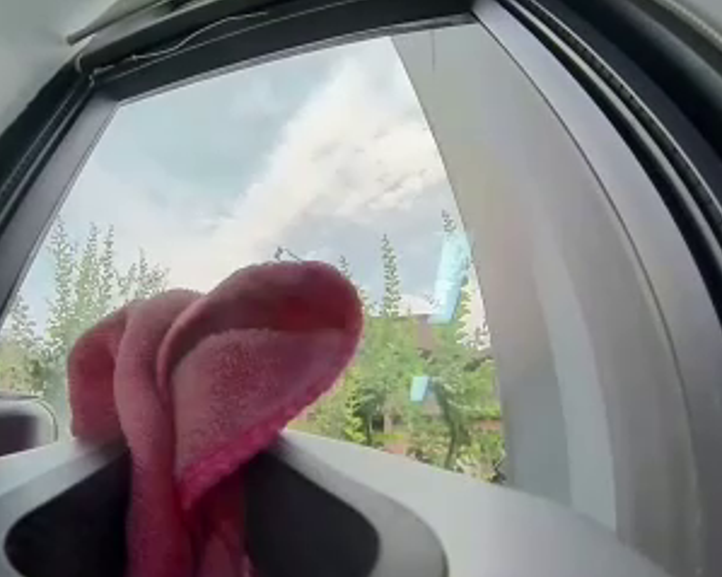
How far from the camera would you say pixel (76,15) is in cm? Leave out the unit.
Answer: 43.7
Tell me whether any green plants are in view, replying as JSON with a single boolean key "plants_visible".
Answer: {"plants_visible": true}
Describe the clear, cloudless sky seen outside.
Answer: The sky is not cloudless; it has white clouds across it.
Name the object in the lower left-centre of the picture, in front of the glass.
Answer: It is a folded pinkish-red cloth.
Calculate the distance from the red cloth seen at (196,464) to pixel (184,6). Give it in cm. Leave out the unit.
Answer: 64.5
